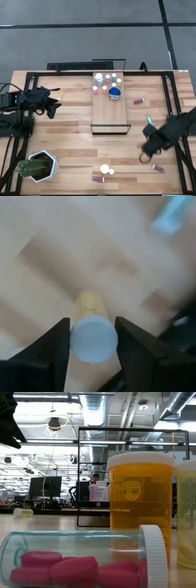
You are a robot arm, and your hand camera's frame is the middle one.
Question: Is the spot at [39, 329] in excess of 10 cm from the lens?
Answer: Yes

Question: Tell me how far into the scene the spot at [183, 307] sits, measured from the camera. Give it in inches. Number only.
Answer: 10.3

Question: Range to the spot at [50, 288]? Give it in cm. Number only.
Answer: 21.1

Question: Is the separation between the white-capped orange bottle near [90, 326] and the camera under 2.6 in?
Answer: No

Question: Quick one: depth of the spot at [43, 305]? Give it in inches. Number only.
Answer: 8.5

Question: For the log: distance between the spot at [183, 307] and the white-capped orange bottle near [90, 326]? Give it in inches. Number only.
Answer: 8.3

